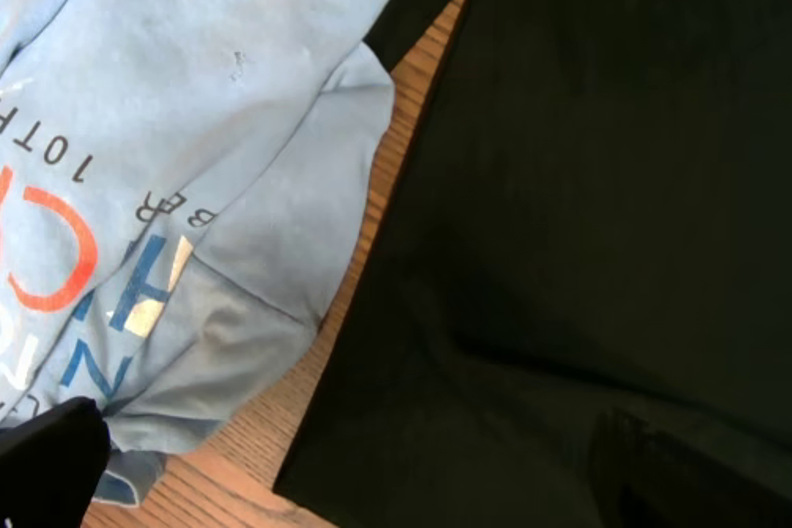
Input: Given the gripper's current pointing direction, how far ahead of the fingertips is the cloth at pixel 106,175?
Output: Around 14.7 cm to go.
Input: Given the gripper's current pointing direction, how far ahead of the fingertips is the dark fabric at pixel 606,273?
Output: Around 13.6 cm to go.
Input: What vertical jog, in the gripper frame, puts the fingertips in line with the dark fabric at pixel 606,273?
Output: It's 4.3 cm down in the gripper's frame.
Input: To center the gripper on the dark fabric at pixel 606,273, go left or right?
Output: Right, that's it.
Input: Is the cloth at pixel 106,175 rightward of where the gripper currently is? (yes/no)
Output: no
